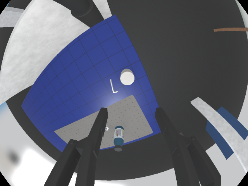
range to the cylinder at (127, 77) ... 26.5 cm
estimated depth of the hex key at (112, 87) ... 33.0 cm
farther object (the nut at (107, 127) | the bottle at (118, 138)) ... the nut
